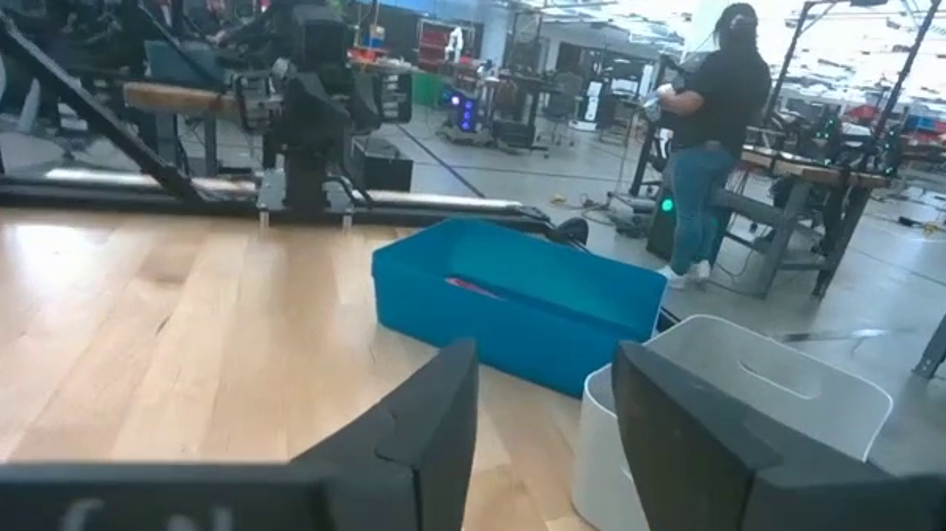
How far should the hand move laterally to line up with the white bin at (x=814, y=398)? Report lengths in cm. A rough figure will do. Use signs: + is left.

-23

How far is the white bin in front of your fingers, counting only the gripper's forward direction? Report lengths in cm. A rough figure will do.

23

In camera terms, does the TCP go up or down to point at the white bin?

down

